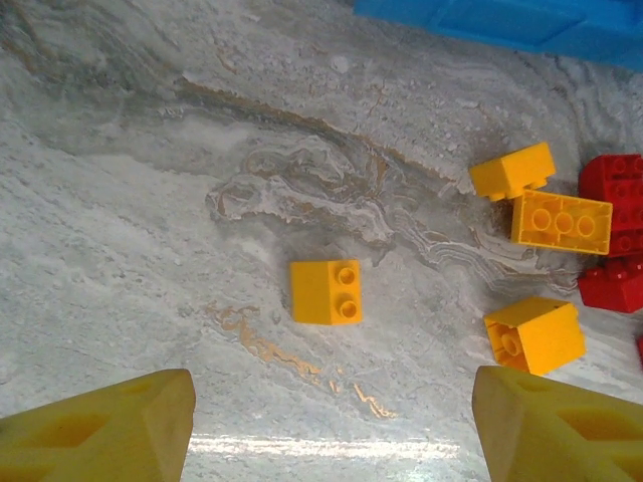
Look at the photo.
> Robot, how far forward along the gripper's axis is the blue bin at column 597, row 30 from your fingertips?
6.4 in
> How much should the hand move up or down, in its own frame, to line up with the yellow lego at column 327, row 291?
down: 1.3 in
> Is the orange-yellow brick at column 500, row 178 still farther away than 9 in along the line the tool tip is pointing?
no
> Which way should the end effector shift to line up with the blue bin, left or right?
right
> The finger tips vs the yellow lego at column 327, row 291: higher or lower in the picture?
lower
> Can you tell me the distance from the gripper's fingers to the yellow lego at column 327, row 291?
4.0 in
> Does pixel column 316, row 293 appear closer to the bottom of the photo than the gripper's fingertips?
no
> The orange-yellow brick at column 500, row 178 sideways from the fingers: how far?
right: 3.7 in
